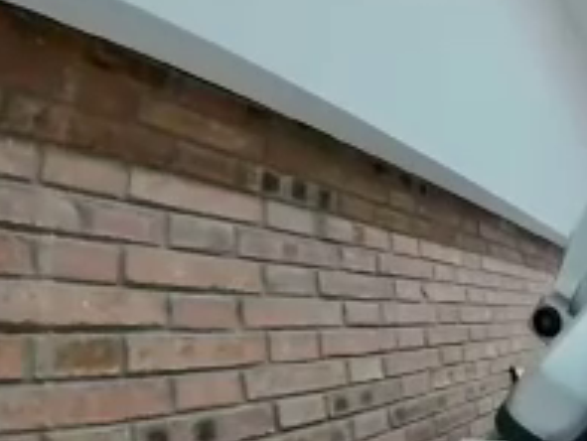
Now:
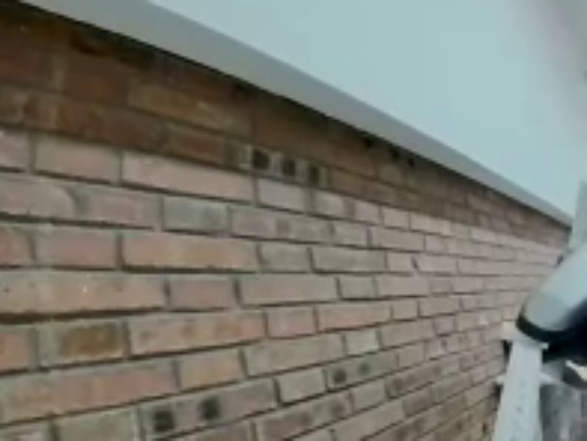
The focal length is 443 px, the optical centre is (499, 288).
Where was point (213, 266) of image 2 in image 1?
[216, 286]
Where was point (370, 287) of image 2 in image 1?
[377, 314]
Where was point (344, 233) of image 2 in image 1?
[352, 259]
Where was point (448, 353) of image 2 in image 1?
[454, 383]
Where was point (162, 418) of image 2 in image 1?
[156, 438]
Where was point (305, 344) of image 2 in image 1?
[307, 369]
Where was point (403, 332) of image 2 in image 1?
[408, 360]
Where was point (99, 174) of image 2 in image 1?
[107, 188]
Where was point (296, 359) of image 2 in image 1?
[297, 383]
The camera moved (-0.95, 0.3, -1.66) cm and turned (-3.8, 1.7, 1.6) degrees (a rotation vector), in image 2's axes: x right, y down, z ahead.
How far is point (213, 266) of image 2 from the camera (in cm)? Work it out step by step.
Same point in image 1: (216, 286)
Lens distortion: too large to triangulate
Estimated depth ≈ 63.0 cm
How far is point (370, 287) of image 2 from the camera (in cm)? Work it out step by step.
Same point in image 1: (377, 314)
Lens distortion: small
Without the rotation = (377, 314) rotated by (3.8, -1.7, -1.6) degrees = (363, 288)
Shift in x = 363 - 370 = -7 px, too small to triangulate
Estimated depth ≈ 99.2 cm
